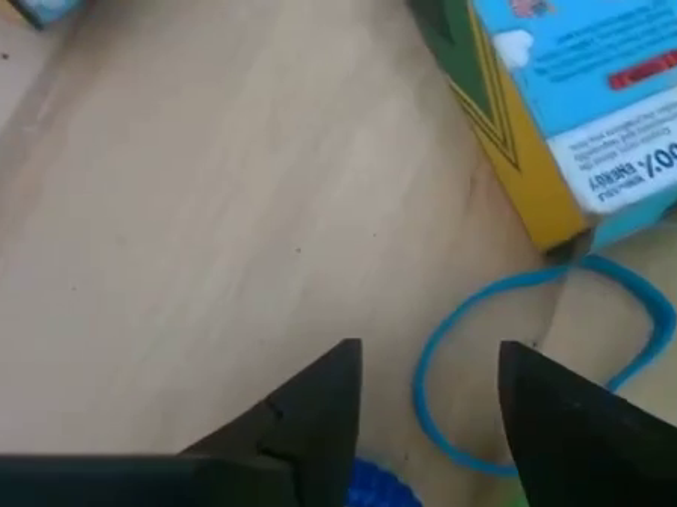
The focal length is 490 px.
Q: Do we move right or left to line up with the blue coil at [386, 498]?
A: Confirmed: left.
